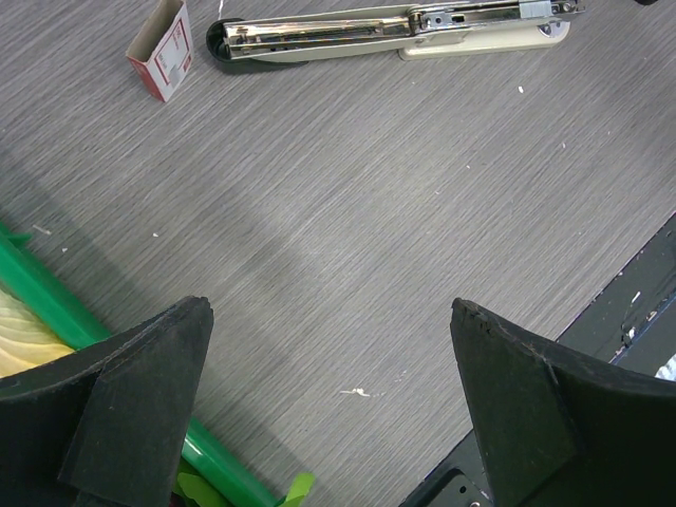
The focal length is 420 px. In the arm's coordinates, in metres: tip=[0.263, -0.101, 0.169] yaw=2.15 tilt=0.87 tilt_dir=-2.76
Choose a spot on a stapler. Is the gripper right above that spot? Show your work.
Stapler: at (470, 26)
Going straight down, the gripper lands at: (283, 273)
Error right in the picture: about 0.133 m
Error up in the picture: about 0.178 m
Picture right, in the arm's axes = (cos(yaw), sin(yaw)) = (cos(2.15), sin(2.15)) = (-0.547, 0.837)
Picture up, in the arm's axes = (-sin(yaw), cos(yaw)) = (-0.837, -0.547)
Move = error right * picture right + error up * picture up = 0.133 * (-0.547, 0.837) + 0.178 * (-0.837, -0.547) = (-0.222, 0.014) m
Target = tip + move = (0.263, -0.101) + (-0.222, 0.014) = (0.041, -0.087) m
Distance to move = sqrt((-0.222)^2 + 0.014^2) = 0.222 m
Lined up (within 0.02 m)? 0.222 >= 0.02, so no
